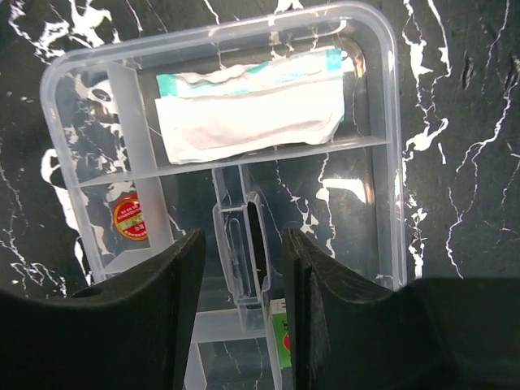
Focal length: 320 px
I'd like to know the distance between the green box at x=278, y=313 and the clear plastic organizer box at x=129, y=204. Roughly 9.8 cm.
